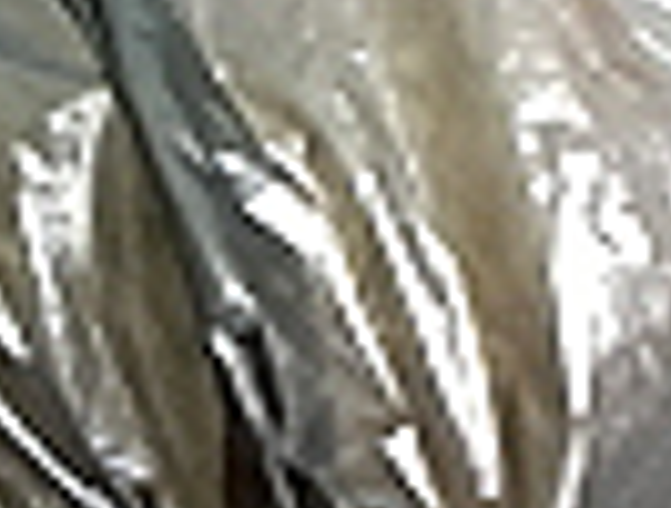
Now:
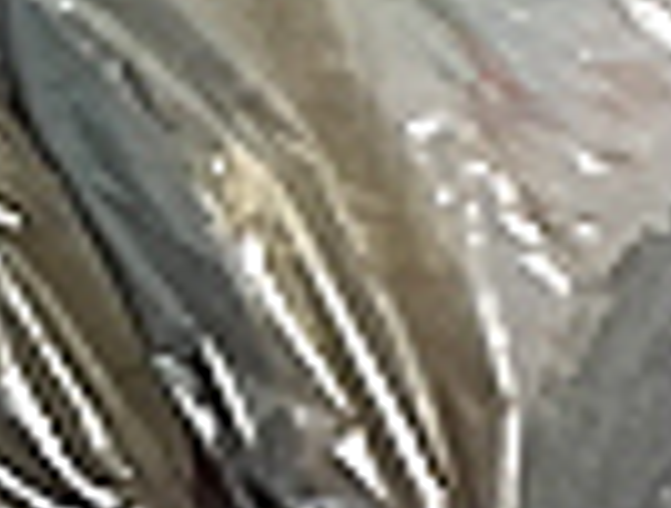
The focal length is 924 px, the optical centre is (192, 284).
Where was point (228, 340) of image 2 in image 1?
moved
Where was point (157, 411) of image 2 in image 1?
moved
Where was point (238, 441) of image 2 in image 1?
moved
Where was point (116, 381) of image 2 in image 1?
moved
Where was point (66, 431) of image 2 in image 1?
moved
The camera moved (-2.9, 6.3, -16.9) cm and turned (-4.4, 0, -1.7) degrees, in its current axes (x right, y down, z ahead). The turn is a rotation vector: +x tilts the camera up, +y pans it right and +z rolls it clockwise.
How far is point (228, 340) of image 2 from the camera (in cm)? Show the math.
In image 1: it moved, so can't triangulate
Depth by eye ≈ 11.7 cm
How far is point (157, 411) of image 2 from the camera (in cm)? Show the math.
In image 1: it moved, so can't triangulate
Depth by eye ≈ 12.1 cm
